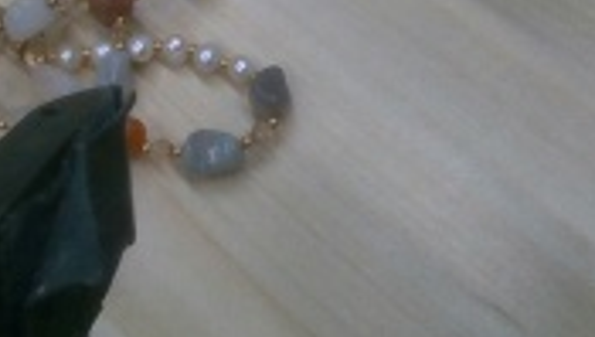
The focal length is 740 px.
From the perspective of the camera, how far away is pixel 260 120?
137mm

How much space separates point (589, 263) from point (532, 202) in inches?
0.53

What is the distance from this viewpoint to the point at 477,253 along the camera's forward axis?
126 millimetres

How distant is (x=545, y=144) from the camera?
0.430ft

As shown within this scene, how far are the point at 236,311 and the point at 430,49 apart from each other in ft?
0.195

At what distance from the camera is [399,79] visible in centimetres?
13.8

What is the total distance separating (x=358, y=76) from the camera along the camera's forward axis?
139 millimetres

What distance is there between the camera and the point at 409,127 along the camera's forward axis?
0.442 feet

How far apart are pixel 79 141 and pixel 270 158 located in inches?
2.21

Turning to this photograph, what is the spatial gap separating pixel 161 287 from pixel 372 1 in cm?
6.7

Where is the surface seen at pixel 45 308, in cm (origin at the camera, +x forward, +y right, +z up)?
(7.4, -2.4, -1.3)

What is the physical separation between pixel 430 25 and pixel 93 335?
0.082 m

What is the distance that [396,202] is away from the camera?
130mm

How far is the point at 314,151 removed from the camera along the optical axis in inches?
5.32

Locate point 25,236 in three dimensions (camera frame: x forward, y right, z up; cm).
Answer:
(7.0, -2.5, -0.6)

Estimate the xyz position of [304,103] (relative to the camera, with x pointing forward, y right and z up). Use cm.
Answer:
(13.8, 0.1, 1.2)

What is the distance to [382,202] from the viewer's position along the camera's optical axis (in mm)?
131
